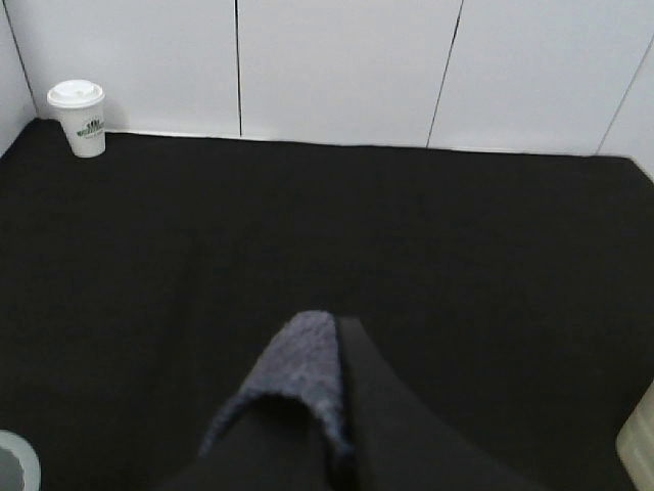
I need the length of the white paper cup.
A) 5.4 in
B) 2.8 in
A
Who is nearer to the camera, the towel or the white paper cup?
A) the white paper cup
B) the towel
B
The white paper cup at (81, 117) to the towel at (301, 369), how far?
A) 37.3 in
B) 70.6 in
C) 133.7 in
A
